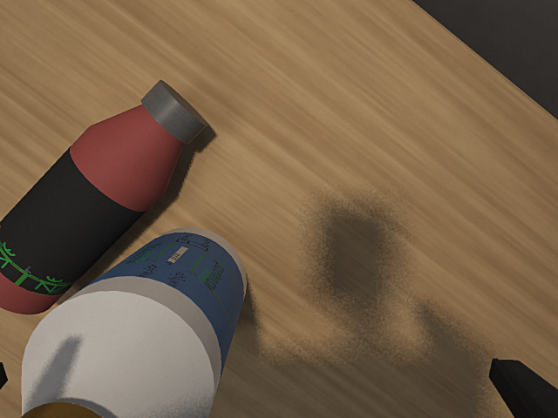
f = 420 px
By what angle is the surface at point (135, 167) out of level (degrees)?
Approx. 33 degrees
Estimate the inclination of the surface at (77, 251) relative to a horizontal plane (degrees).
Approx. 43 degrees
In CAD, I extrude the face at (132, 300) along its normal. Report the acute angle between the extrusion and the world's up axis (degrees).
Approx. 57 degrees
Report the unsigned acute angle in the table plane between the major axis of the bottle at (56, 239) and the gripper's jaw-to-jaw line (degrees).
Approx. 43 degrees
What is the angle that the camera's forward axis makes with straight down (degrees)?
Approx. 9 degrees
